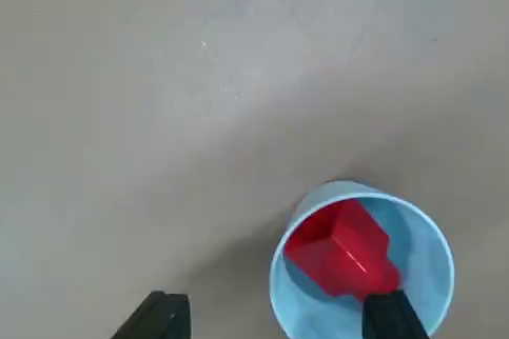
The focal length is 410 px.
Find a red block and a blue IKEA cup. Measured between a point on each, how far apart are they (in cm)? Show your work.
Red block: at (338, 245), depth ≈ 17.3 cm
Blue IKEA cup: at (319, 322), depth ≈ 19.0 cm
Gap in the image plane ≈ 4.0 cm
Depth gap = 19.0 - 17.3 = 1.7 cm
Total distance = √(gap in the image plane² + depth gap²) = √(4.0² + 1.7²) = 4.3 cm
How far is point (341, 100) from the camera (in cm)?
23.6
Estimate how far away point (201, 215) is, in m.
0.24
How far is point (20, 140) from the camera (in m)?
0.23
